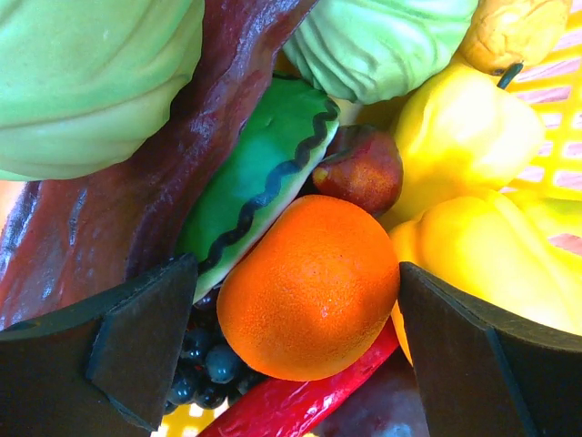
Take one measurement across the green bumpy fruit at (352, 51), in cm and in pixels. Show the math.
Actual span: about 7.6 cm
Opposite edges: (285, 51), (454, 51)
Span in pixels = 454 - 285 = 169 px
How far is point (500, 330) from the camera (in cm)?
7.7
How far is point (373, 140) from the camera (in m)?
0.17
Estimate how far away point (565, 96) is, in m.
0.18
